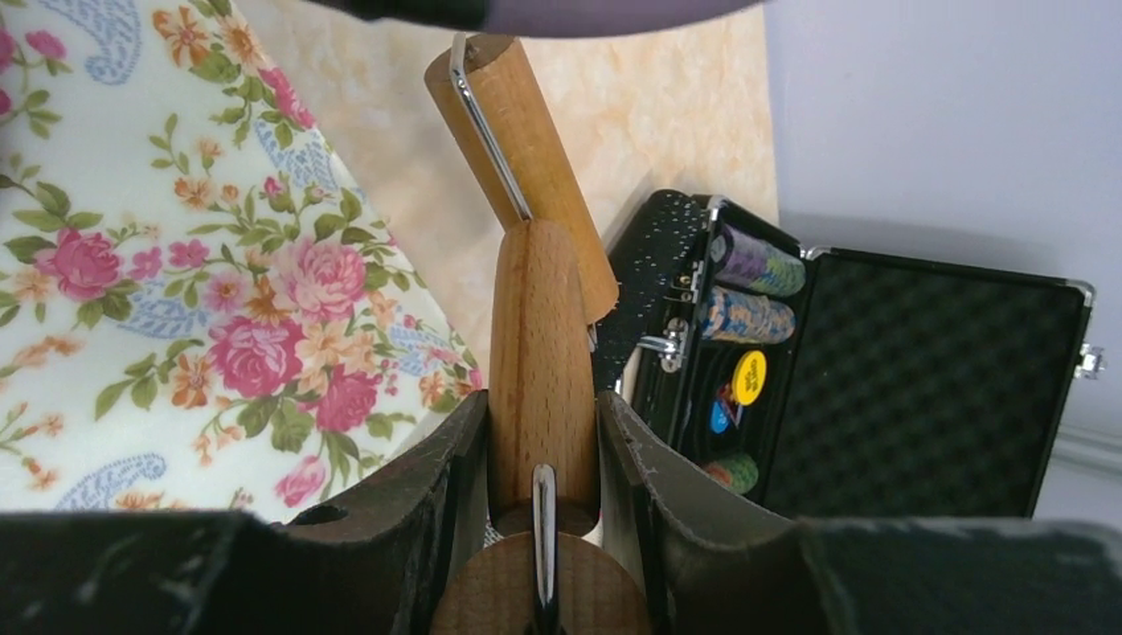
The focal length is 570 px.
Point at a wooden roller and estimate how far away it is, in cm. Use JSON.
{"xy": [539, 397], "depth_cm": 12.4}
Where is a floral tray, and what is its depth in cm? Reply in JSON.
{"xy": [232, 349], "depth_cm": 19.0}
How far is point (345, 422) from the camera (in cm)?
22.7
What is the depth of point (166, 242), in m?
0.169
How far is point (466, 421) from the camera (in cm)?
11.6
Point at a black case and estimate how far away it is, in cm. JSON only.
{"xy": [897, 423], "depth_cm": 49.4}
